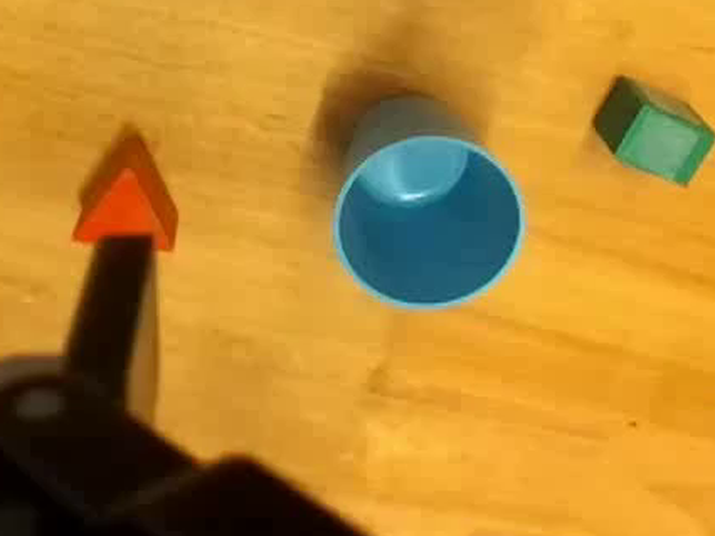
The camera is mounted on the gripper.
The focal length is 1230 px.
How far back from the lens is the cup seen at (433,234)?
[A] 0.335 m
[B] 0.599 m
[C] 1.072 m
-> B
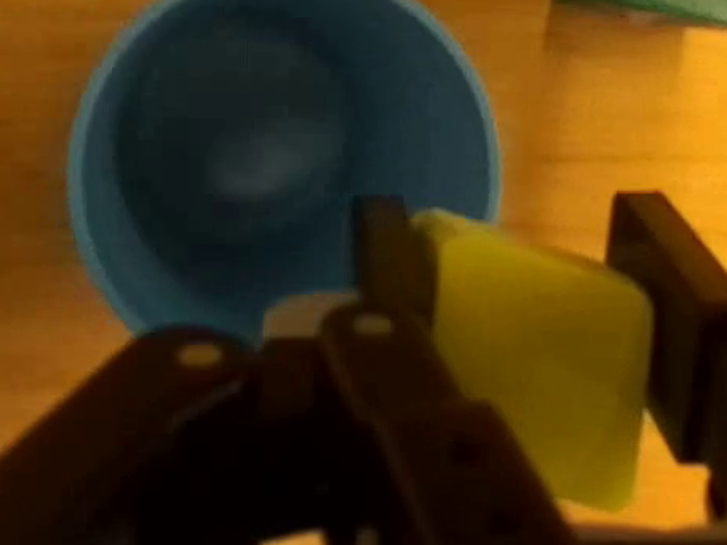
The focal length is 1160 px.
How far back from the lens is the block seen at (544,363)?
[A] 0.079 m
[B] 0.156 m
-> B
